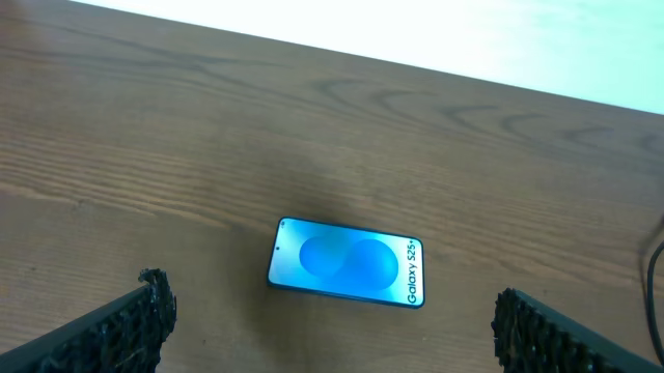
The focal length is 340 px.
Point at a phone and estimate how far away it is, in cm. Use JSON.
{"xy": [337, 260], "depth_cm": 34.2}
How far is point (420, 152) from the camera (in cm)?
45.3
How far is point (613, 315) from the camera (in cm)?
36.0
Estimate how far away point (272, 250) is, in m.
0.340
